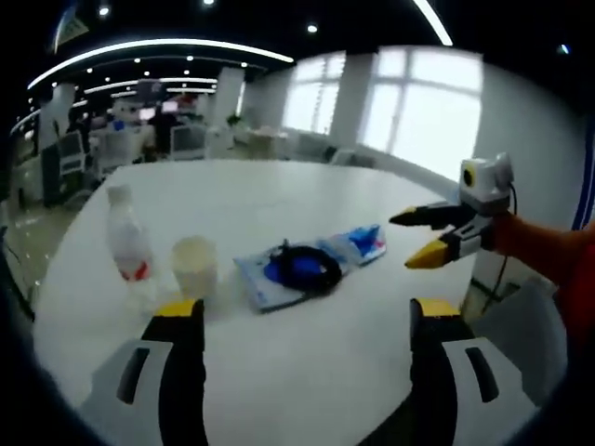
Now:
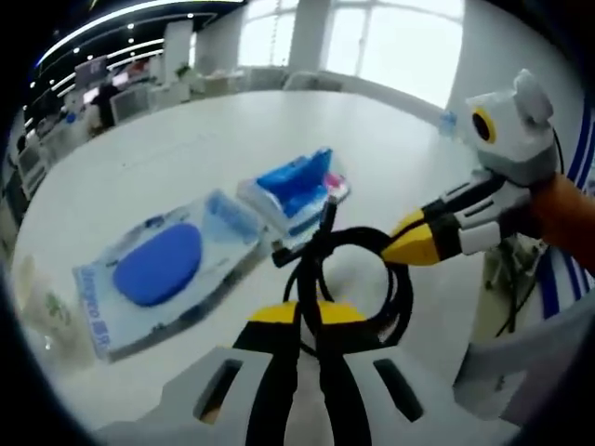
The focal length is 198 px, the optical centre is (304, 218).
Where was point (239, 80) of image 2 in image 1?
[284, 142]
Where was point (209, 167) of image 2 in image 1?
[306, 223]
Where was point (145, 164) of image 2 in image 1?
[252, 208]
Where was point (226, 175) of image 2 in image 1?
[318, 230]
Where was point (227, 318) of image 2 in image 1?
[338, 294]
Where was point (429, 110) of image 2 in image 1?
[447, 185]
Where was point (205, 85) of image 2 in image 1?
[250, 138]
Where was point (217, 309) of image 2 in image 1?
[333, 290]
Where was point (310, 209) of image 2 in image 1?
[369, 255]
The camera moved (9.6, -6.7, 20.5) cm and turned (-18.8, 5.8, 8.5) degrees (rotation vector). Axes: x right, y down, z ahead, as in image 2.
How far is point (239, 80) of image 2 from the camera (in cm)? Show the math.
Same point in image 1: (284, 142)
Lens distortion: too large to triangulate
Depth ≈ 235.1 cm
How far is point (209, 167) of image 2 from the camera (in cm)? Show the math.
Same point in image 1: (306, 223)
Lens distortion: too large to triangulate
Depth ≈ 28.6 cm
